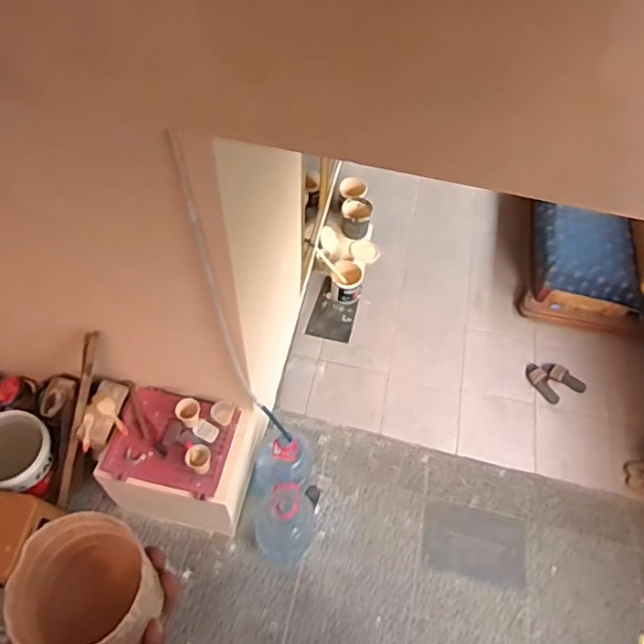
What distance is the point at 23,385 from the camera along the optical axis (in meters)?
2.350

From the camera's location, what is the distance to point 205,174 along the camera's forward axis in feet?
4.456

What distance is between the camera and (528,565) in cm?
252.6

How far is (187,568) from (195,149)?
1.743 m

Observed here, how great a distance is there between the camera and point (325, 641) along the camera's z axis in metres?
2.295

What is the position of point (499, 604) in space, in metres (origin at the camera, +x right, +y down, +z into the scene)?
(0.716, 1.138, 2.438)

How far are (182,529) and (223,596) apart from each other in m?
0.308

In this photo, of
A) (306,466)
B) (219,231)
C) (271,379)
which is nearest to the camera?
(219,231)

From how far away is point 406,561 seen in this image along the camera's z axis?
8.114ft

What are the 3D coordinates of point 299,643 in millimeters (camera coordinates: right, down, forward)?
(-86, 1206, 2283)

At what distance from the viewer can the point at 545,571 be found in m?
2.523

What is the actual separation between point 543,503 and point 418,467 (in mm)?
572

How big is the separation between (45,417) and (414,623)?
163.0 centimetres

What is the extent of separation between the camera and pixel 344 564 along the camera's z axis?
96.22 inches

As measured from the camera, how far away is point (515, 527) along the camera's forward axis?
260.7 centimetres

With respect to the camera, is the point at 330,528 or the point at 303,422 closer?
the point at 330,528

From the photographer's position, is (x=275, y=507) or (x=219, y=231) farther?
(x=275, y=507)

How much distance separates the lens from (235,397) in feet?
7.516

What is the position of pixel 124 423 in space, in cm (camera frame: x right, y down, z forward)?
(-71.7, 36.6, 215.9)

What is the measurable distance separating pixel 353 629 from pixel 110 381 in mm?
1335

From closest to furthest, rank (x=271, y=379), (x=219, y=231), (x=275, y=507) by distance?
(x=219, y=231) → (x=275, y=507) → (x=271, y=379)

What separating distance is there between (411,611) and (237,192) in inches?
69.69

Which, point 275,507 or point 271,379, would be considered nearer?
point 275,507
